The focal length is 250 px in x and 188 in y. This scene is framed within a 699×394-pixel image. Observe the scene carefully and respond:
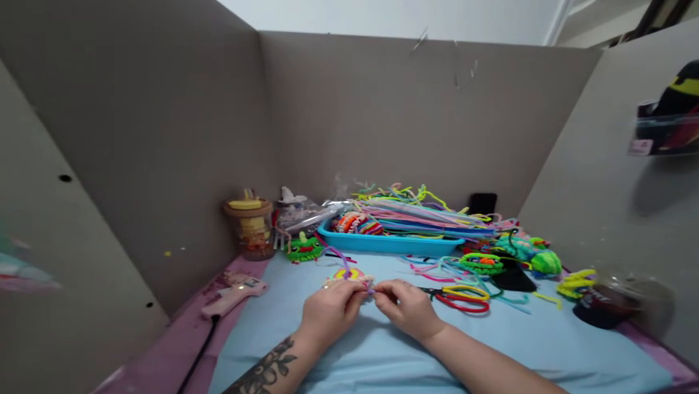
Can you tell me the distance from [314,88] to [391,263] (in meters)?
0.616

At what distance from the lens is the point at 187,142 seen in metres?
0.634

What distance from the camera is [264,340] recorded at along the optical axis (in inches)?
13.26

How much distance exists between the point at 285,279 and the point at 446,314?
317mm

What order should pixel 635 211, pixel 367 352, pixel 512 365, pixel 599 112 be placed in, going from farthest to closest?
pixel 599 112
pixel 635 211
pixel 367 352
pixel 512 365

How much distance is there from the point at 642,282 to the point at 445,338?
0.359 metres

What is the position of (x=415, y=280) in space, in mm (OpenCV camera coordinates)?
(143, 237, 498)

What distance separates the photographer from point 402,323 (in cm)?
30.4

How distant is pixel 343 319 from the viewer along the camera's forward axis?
30.5cm

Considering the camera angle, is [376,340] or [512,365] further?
[376,340]

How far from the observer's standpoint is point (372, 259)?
57.9 centimetres

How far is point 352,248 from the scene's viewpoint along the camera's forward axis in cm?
61.3

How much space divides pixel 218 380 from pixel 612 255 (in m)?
0.724

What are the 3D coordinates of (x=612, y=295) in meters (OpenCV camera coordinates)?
(0.429, 0.209, 0.345)

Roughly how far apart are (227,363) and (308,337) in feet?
0.419

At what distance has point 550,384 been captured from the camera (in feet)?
0.741

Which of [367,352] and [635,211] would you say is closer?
[367,352]

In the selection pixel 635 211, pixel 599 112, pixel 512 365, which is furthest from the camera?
pixel 599 112

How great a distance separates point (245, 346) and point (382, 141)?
70.4cm

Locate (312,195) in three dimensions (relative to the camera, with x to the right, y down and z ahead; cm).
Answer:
(-11.6, -0.2, 82.7)

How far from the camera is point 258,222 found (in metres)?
0.535

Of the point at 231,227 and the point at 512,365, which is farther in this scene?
the point at 231,227

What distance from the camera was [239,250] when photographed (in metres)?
0.577
